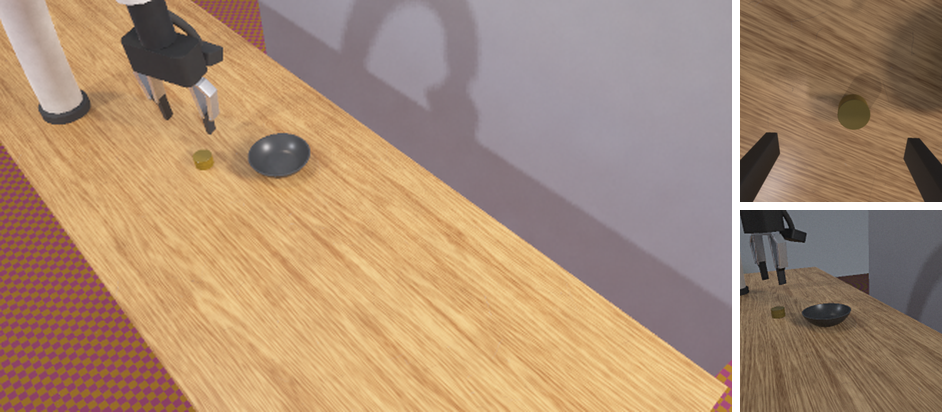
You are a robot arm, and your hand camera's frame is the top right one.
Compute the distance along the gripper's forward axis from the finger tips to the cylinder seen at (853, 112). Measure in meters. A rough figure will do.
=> Around 0.06 meters.
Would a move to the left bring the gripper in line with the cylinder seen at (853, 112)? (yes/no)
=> No.
